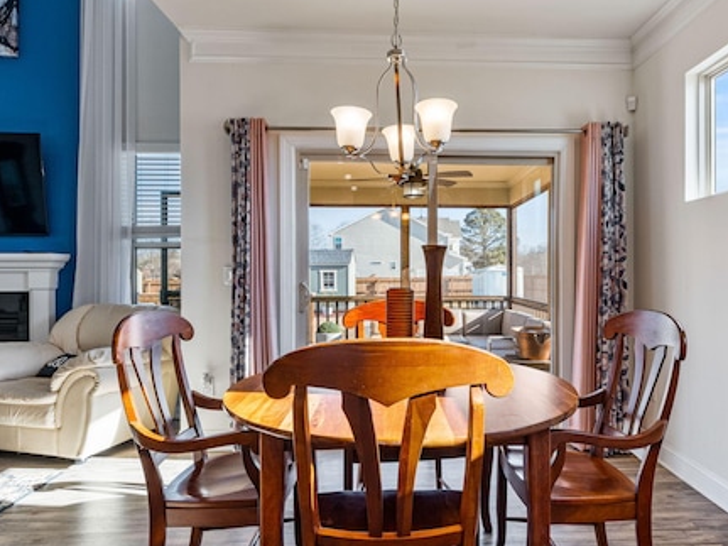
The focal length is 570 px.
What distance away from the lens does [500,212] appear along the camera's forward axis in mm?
4254

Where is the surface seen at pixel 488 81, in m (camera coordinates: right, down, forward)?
(0.85, -1.29, 3.80)

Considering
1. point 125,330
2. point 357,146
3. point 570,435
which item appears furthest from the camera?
point 357,146

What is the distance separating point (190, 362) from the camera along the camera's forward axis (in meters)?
3.96

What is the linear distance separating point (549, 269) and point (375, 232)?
4.18 ft

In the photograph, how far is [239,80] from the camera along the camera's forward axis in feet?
12.8

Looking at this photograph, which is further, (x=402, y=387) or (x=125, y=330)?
(x=125, y=330)

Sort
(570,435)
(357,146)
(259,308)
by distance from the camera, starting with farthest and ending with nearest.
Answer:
(259,308) → (357,146) → (570,435)

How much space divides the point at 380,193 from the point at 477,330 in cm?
131

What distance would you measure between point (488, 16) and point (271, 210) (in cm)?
184

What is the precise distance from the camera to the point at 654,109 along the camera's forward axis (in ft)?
11.3

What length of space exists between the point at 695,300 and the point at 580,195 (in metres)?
1.04

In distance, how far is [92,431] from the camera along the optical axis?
3.66 metres

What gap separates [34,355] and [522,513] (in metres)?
3.32

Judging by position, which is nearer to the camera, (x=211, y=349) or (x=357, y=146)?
(x=357, y=146)

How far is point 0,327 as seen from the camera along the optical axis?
15.3 ft

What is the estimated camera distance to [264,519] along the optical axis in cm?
150

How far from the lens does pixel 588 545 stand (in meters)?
2.40

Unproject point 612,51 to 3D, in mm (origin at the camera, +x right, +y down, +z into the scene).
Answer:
(1682, -1500, 3716)

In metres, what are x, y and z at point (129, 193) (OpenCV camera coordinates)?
(-1.87, -0.64, 4.82)

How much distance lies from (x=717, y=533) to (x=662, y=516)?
0.24 meters

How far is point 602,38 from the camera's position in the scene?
3665 millimetres

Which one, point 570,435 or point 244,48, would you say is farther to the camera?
point 244,48
